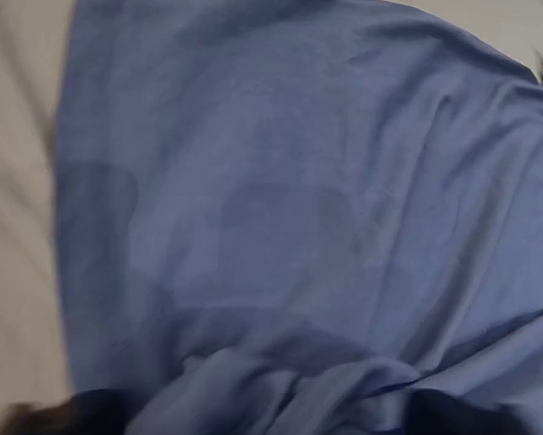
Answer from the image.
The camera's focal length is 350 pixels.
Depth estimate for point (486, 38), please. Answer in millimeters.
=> Its depth is about 317 mm.
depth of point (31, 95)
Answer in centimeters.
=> It's 12.1 cm away.
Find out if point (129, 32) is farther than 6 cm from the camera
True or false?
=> True.
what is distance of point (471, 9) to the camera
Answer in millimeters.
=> Its depth is about 329 mm.
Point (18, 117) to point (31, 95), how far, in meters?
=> Just about 0.012 m.
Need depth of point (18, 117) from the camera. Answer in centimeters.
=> The camera is 11.7 cm from point (18, 117).
